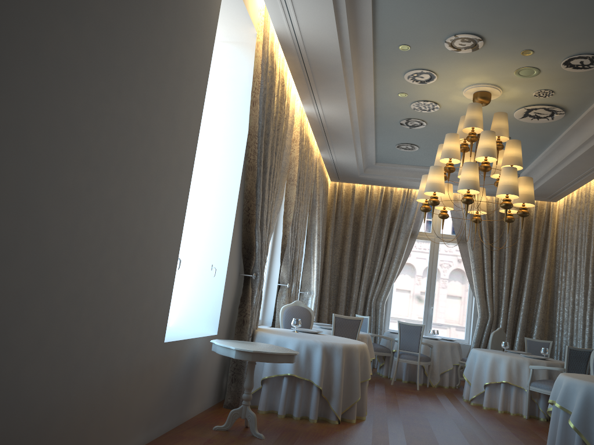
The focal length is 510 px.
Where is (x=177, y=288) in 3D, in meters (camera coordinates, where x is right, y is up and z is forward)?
(-1.29, -0.71, 5.55)

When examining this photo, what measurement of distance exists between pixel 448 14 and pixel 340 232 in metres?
7.17

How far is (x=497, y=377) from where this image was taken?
7751mm

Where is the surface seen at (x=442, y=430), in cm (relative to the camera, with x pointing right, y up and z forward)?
(165, -236, 584)

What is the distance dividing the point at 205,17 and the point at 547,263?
9.46 meters

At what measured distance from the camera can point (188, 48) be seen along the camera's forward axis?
392cm

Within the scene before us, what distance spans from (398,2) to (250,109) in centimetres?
188

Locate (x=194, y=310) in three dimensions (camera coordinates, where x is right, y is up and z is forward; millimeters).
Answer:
(-1090, -942, 5478)

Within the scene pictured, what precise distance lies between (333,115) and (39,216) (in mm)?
5862

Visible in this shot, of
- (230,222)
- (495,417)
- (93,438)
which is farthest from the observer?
(495,417)

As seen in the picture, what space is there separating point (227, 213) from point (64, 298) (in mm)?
2968

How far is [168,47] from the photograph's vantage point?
3.59 meters

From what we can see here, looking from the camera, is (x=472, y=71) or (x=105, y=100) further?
(x=472, y=71)

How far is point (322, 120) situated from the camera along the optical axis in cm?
808

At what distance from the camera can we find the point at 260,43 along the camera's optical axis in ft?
18.3

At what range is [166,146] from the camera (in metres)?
3.72

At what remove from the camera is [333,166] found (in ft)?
35.2

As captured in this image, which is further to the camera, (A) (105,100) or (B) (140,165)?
(B) (140,165)

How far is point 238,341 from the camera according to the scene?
16.4 feet

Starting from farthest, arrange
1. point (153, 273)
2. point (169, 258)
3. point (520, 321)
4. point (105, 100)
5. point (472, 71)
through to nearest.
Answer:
point (520, 321), point (472, 71), point (169, 258), point (153, 273), point (105, 100)

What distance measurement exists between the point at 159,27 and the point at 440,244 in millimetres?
16004

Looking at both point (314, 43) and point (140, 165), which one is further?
point (314, 43)

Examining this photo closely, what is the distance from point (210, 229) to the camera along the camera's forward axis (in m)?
5.60
